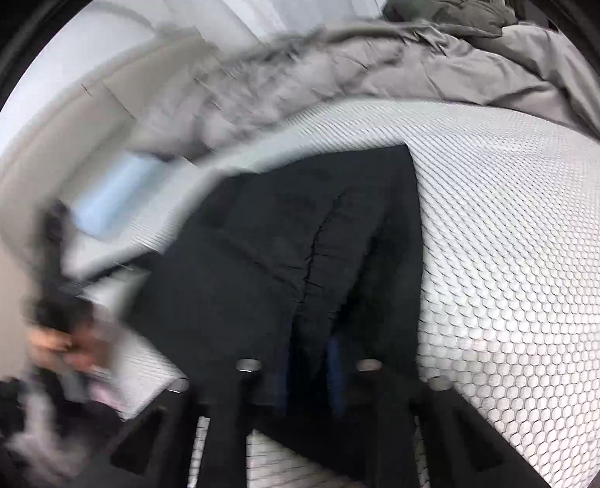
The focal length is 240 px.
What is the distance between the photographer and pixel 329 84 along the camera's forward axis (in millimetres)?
457

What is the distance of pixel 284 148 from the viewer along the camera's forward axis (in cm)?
40.5

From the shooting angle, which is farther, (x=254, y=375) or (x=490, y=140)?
(x=490, y=140)

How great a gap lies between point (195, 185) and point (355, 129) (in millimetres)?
349

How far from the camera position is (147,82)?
917 millimetres

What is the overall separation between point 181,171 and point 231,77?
1.105 ft

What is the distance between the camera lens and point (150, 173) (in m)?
0.67

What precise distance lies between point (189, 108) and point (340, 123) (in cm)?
53.9

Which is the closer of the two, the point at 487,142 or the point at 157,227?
the point at 487,142

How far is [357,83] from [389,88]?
0.08m

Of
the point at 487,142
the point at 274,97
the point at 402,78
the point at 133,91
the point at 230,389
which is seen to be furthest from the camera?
the point at 133,91

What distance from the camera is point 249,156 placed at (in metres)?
0.45

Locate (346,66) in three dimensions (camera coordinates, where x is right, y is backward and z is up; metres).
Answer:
(0.103, -0.426, 0.406)

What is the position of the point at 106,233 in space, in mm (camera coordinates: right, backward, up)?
(-612, -570, 43)

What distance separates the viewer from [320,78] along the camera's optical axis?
456 millimetres

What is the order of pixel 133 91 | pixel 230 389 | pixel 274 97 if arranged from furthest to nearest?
pixel 133 91 → pixel 274 97 → pixel 230 389

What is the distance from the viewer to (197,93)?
2.062 feet

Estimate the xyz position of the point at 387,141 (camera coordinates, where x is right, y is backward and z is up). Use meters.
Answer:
(0.118, -0.287, 0.141)

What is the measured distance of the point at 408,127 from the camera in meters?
0.29

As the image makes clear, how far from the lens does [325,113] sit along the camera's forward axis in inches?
18.19

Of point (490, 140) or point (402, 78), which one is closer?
point (490, 140)

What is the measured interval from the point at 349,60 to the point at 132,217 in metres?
0.72

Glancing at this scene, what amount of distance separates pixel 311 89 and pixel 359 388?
57.5 centimetres
